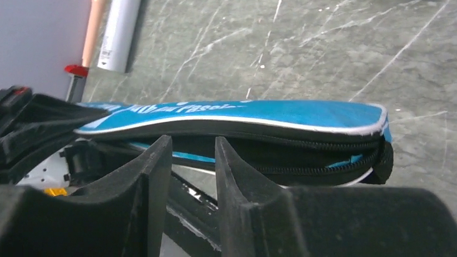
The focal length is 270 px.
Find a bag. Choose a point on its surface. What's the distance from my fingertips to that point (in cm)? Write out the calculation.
Where the fingertips would meet: at (192, 140), depth ≈ 14.9 cm
Bag: at (313, 143), depth ≈ 17.5 cm
Forward = object depth − fingertip depth = 17.5 − 14.9 = 2.6 cm
Right of the fingertips ≈ 7.7 cm
Down from the fingertips ≈ 0.5 cm
Distance = √(forward² + right² + down²) = √(2.6² + 7.7² + 0.5²) = 8.1 cm
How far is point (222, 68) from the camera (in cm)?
50.8
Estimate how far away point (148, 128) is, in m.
0.235
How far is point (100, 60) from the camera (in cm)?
63.7
